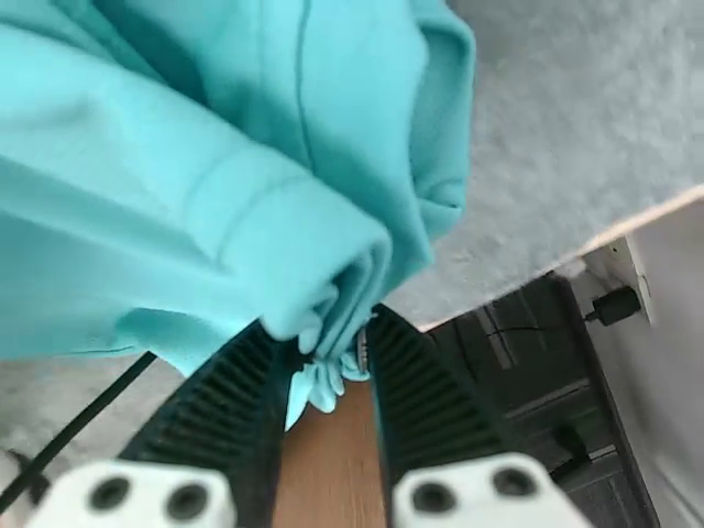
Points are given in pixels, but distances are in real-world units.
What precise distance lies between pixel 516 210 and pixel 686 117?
0.238 feet

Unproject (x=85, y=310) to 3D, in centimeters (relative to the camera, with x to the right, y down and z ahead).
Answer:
(-8.6, 1.8, 16.6)

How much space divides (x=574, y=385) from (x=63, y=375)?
106.9 cm

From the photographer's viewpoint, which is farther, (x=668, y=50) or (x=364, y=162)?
(x=668, y=50)

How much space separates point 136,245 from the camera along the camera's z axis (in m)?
0.136

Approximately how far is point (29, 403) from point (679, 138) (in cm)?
27.9

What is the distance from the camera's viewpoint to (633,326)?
766 mm

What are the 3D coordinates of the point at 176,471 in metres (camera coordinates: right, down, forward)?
(-0.026, 0.033, 0.077)

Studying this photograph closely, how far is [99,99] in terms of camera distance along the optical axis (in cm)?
10.8

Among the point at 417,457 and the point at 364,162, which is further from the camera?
the point at 364,162

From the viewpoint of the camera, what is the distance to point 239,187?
11.0 cm

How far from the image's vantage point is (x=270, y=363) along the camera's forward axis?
0.107 meters

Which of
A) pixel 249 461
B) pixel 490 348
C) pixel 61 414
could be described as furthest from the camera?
pixel 490 348

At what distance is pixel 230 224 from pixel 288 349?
0.032 metres

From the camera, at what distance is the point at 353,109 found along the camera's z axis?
113mm

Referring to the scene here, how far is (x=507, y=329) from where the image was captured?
1005 millimetres

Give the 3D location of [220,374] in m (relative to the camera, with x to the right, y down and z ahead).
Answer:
(-0.026, 0.024, 0.102)

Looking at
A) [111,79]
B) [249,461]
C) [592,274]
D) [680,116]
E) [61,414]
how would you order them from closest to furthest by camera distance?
1. [249,461]
2. [111,79]
3. [680,116]
4. [61,414]
5. [592,274]

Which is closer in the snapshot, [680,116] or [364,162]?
[364,162]

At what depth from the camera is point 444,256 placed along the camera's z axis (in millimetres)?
198

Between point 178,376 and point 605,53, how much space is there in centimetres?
20.5

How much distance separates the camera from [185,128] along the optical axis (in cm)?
10.9

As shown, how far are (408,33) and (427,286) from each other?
0.119m
